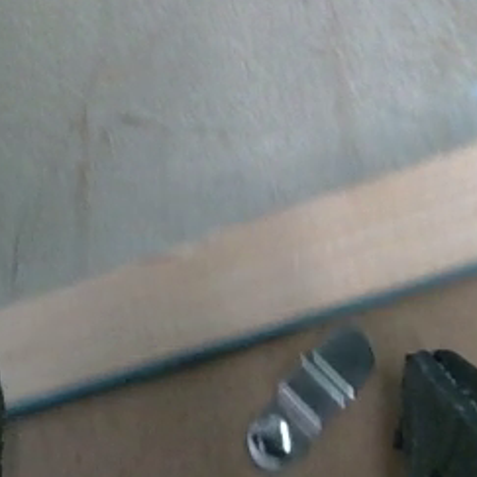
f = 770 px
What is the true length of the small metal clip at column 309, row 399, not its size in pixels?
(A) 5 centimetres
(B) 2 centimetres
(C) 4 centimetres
(B) 2 centimetres

